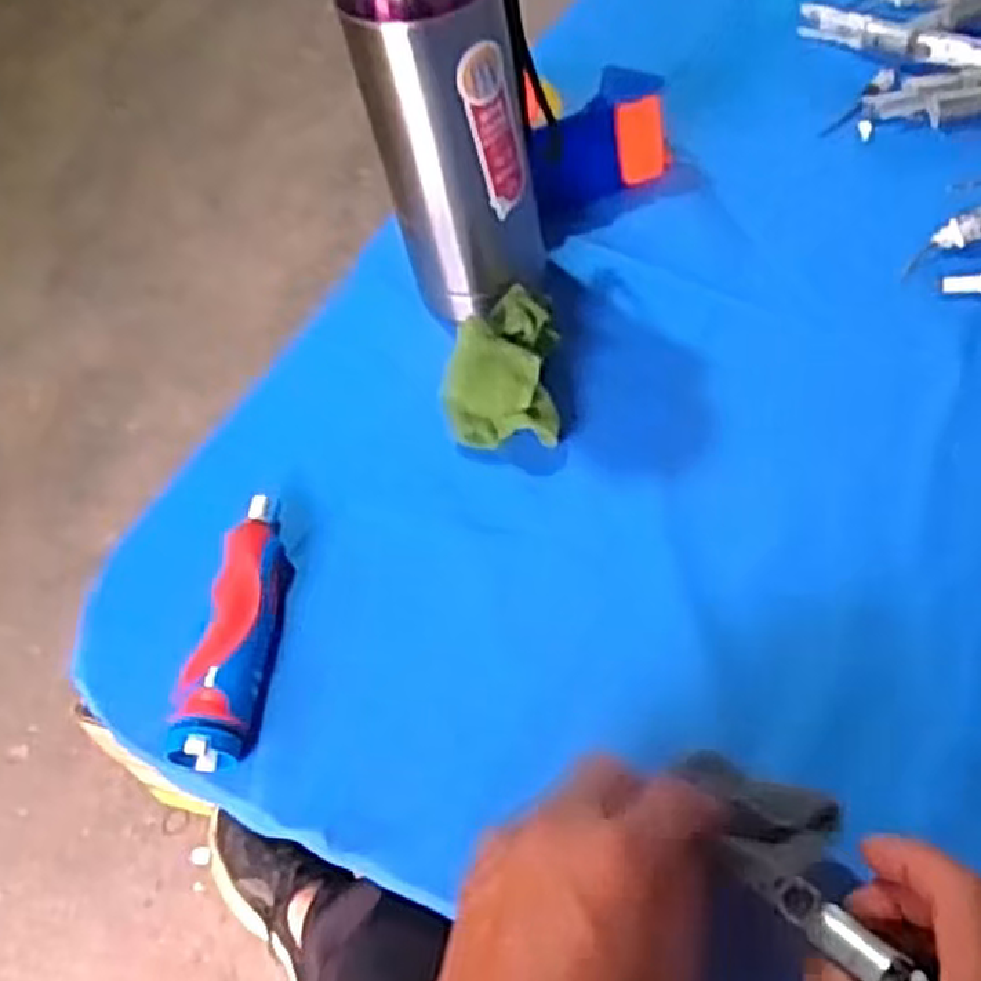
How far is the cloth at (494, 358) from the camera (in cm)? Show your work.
Opposite edges: (502, 295), (502, 446)
Real size across the view ≈ 8.2 cm
Apparent size = 446 - 295 = 151 px
Focal length ≈ 1100 px
Depth = focal length * real size / apparent size = 1100 * 8.2 / 151 = 59.7 cm
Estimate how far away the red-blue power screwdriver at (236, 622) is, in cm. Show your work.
Opposite edges: (268, 496), (201, 773)
Real size across the view ≈ 13.9 cm
Apparent size = sqrt((268 - 201)^2 + (773 - 496)^2) = 285 px
Depth = focal length * real size / apparent size = 1100 * 13.9 / 285 = 53.6 cm
